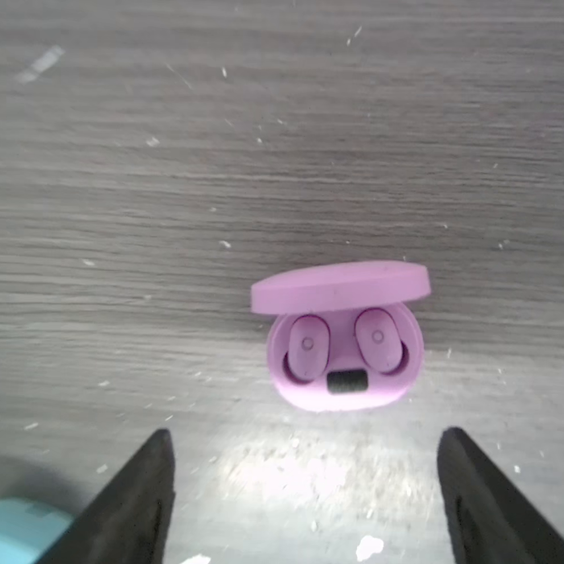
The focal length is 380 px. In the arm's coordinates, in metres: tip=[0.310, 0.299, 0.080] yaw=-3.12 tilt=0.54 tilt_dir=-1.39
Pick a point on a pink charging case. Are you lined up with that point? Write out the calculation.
Pink charging case: at (343, 352)
Spot straight below the gripper: (327, 391)
Offset right in the image ≈ 0.005 m
Offset up in the image ≈ 0.012 m
Image right, in the arm's axes = (cos(yaw), sin(yaw)) = (cos(-3.12), sin(-3.12)) = (-1.000, -0.022)
Image up, in the arm's axes = (-sin(yaw), cos(yaw)) = (0.022, -1.000)
Move = offset right × image right + offset up × image up = 0.005 × (-1.000, -0.022) + 0.012 × (0.022, -1.000) = (-0.005, -0.012) m
Target = tip + move = (0.310, 0.299) + (-0.005, -0.012) = (0.305, 0.287) m
Distance to move = √((-0.005)² + (-0.012)²) = 0.013 m
Lined up (within 0.02 m)? 0.013 < 0.02, so yes
